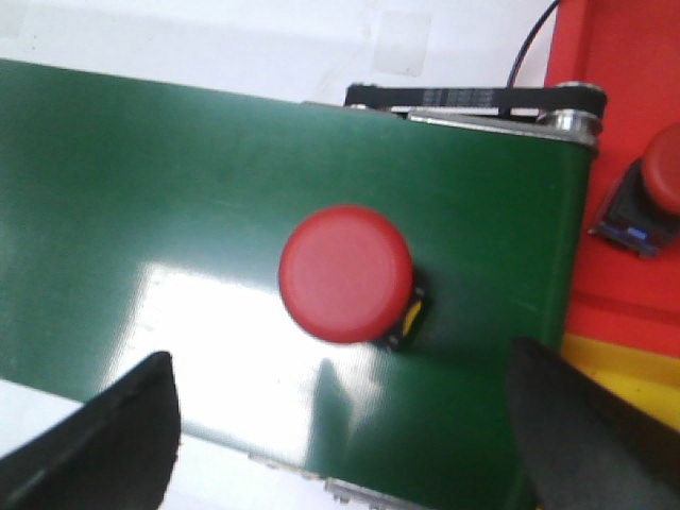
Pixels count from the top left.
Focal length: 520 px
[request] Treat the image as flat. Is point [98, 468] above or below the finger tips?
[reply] below
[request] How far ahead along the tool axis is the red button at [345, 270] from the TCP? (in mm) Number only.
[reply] 23
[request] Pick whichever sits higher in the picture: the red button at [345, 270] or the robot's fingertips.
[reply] the red button at [345, 270]
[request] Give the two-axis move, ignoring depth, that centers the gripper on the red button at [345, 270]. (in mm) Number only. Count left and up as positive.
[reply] 1, 18
